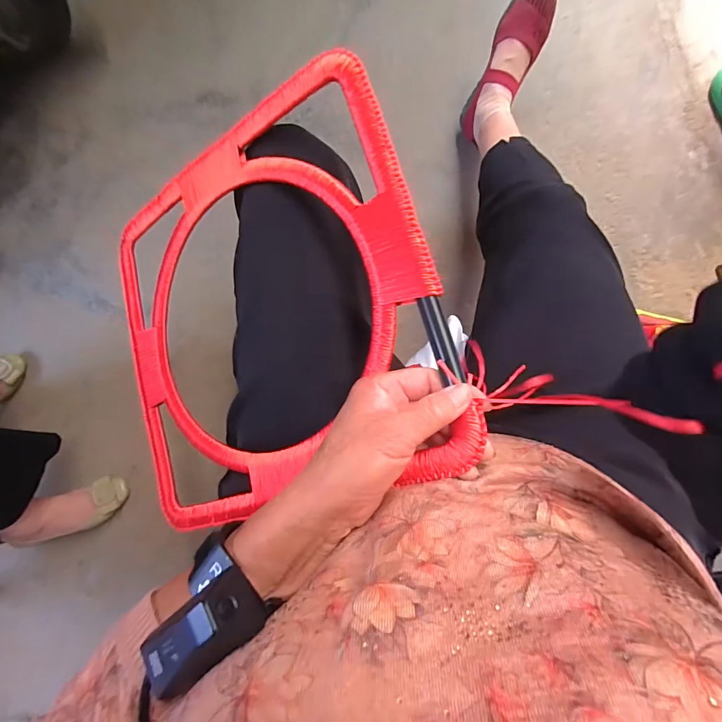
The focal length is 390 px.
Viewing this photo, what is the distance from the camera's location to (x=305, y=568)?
0.25 meters

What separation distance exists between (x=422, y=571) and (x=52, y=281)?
1.17 metres

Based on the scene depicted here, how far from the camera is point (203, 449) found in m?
0.37

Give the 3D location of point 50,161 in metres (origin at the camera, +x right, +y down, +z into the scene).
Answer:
(-0.829, -0.534, 1.045)

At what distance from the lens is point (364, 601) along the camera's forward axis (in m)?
0.19

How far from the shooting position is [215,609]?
182 millimetres

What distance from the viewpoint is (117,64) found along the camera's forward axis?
100.0 centimetres

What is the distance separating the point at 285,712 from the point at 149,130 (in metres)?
1.19

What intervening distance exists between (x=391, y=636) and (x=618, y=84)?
1071 millimetres

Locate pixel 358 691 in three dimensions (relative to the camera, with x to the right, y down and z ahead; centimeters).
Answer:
(-0.1, 13.2, 15.6)

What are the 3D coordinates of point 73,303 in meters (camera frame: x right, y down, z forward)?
(-0.717, -0.144, 0.975)

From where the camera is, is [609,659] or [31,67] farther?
[31,67]

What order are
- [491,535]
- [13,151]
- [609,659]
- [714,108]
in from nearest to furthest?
1. [609,659]
2. [491,535]
3. [714,108]
4. [13,151]

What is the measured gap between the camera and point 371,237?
11.64 inches

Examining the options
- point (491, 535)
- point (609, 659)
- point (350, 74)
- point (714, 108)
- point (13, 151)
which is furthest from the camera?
point (13, 151)

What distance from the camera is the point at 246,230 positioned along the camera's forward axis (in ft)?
1.17

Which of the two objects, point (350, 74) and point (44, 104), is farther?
point (44, 104)

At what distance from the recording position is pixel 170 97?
0.96 m

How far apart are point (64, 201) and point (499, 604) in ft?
4.11

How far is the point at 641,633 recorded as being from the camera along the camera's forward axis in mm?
158

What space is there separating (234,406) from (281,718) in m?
0.24

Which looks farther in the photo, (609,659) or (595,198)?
(595,198)

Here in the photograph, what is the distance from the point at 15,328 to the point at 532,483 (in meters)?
1.31
